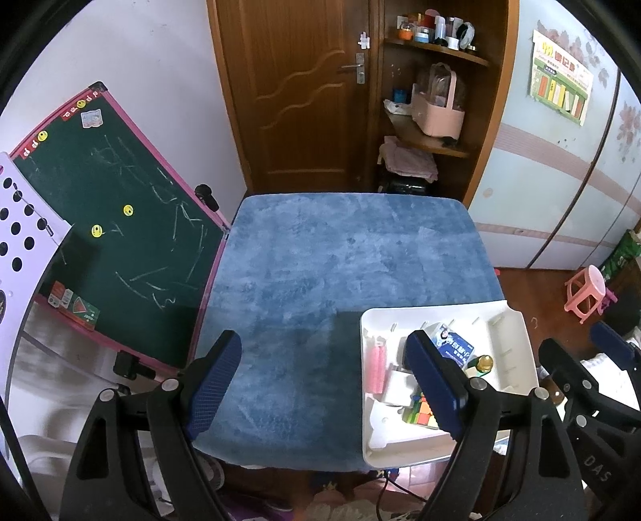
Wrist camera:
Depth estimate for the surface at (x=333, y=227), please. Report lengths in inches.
23.3 inches
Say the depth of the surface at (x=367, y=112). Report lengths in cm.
119.7 centimeters
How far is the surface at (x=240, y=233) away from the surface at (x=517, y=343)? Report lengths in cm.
66.6 centimeters
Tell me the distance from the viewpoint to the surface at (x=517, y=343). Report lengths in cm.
33.3 centimeters
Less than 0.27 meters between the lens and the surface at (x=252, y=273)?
No
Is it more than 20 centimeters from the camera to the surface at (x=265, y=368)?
Yes
